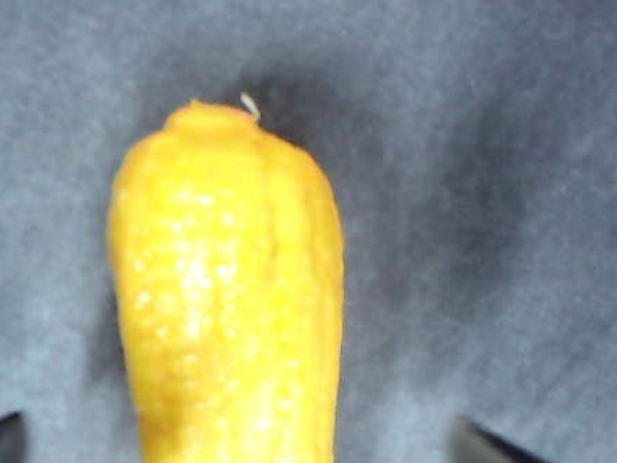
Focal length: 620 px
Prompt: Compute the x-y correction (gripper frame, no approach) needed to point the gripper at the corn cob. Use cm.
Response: left 0.3 centimeters; up 2.3 centimeters

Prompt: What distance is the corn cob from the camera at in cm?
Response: 10.6 centimeters

